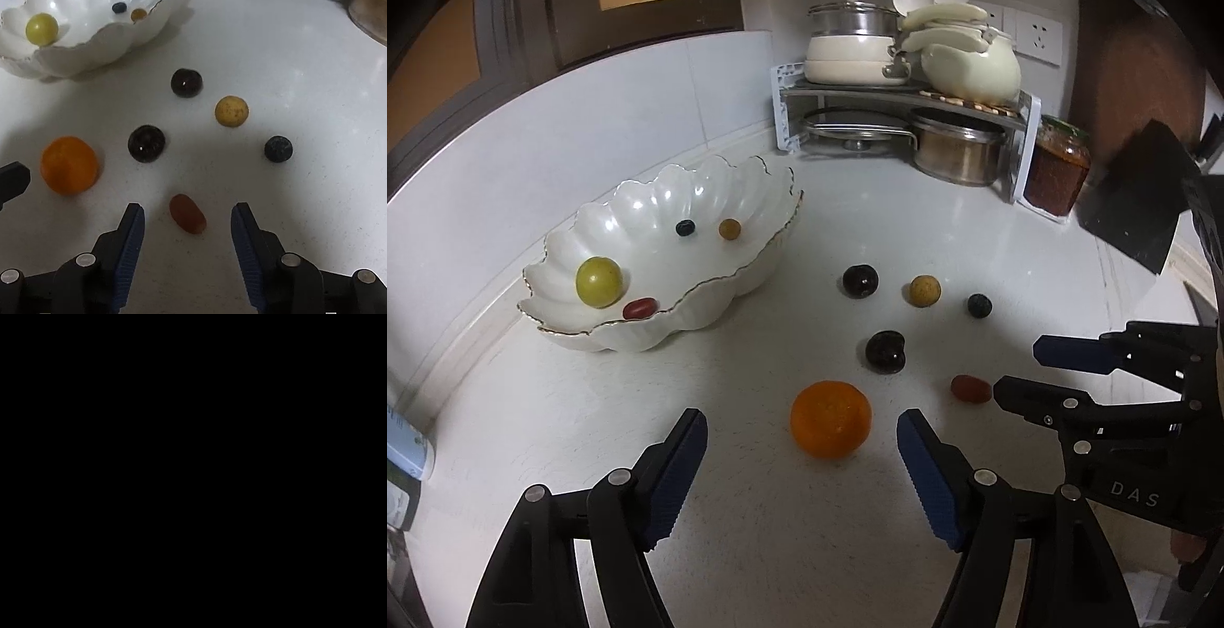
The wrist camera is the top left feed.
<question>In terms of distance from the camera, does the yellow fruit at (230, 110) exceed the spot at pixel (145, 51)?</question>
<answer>no</answer>
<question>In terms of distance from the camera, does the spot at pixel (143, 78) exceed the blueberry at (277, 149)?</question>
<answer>yes</answer>
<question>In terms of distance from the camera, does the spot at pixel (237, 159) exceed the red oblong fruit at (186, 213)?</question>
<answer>yes</answer>
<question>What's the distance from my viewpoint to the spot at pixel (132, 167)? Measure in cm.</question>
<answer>20.4cm</answer>
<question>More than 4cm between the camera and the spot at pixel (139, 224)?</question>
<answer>yes</answer>
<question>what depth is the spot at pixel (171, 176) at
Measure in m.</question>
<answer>0.197m</answer>
